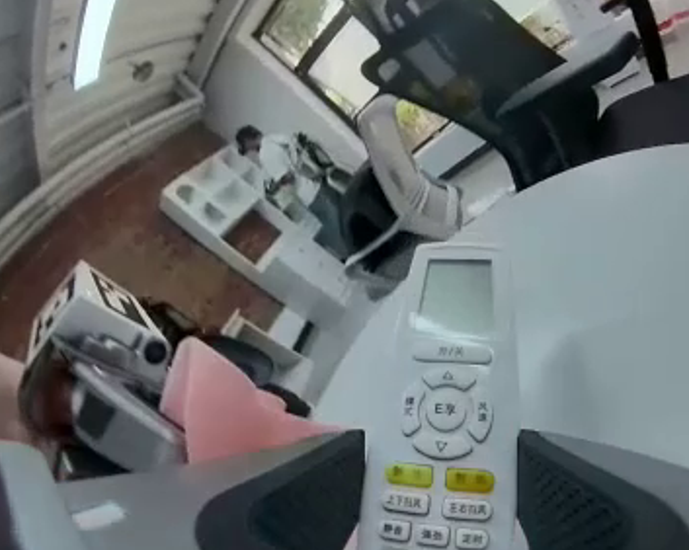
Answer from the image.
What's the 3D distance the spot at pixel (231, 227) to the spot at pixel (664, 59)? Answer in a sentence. distance from the spot at pixel (231, 227) to the spot at pixel (664, 59) is roughly 3.23 metres
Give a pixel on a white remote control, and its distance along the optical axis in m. (444, 432), 0.08 metres
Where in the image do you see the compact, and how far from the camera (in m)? I can't see the compact here.
